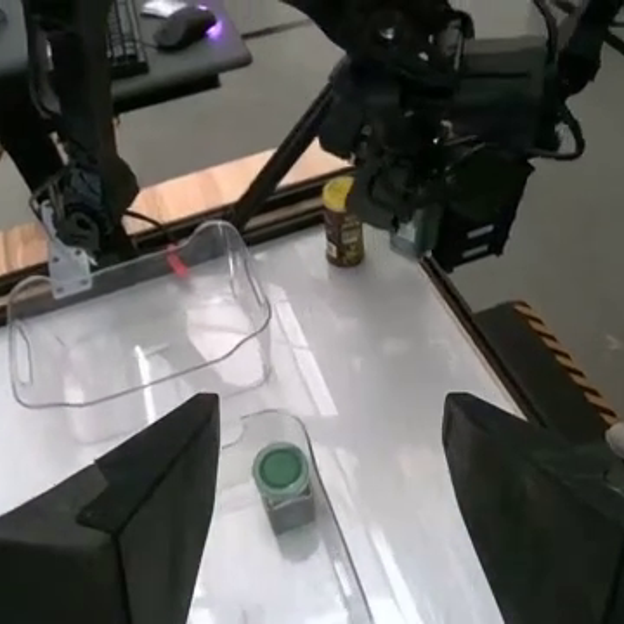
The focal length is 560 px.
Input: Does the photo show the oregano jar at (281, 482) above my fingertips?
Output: no
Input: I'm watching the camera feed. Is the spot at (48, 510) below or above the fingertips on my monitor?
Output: below
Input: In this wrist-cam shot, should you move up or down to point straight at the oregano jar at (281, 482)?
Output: down
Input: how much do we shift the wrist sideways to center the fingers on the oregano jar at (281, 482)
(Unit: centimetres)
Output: 1 to the left
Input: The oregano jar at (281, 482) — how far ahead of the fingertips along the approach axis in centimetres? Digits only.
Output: 27
